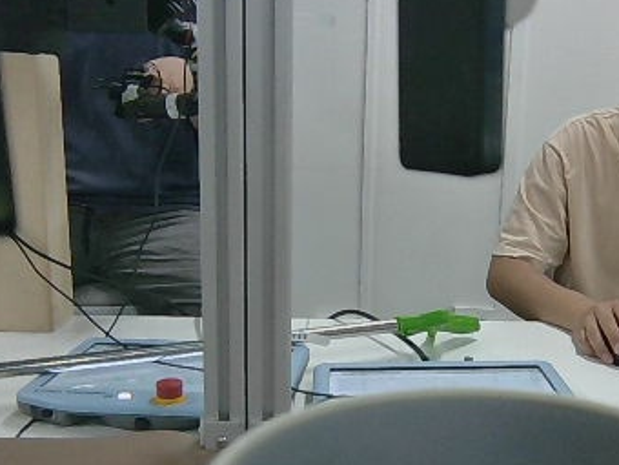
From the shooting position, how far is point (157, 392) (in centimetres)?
91.4

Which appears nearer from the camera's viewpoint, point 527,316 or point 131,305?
point 527,316

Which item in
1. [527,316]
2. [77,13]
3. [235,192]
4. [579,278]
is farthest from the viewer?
[579,278]

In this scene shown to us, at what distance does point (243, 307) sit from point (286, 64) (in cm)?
17.0

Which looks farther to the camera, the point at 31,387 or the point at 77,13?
the point at 77,13

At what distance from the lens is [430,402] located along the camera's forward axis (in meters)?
0.158

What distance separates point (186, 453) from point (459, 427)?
0.497m

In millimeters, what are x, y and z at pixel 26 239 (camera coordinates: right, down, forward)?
(-398, 12, 1242)

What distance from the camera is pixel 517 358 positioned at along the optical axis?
3.733 feet

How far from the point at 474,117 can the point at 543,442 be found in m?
0.107

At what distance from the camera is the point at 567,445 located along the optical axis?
0.499 feet

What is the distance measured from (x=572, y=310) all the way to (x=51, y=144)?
0.806m

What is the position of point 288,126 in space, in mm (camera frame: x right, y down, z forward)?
(-14, -72, 582)

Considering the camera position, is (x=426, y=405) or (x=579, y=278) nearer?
(x=426, y=405)

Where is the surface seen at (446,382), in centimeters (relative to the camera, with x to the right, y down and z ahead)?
(16.2, 17.7, 98.0)

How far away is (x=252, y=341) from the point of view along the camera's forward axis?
60.5 centimetres

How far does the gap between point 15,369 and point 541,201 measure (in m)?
0.893

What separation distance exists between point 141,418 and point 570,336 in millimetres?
675

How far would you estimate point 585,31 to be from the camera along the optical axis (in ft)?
7.922

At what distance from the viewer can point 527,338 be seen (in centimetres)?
123.2

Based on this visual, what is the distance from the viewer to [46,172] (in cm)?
124.4

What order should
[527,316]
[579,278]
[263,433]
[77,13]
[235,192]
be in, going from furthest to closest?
[579,278]
[527,316]
[77,13]
[235,192]
[263,433]

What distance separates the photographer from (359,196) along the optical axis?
250.8 cm
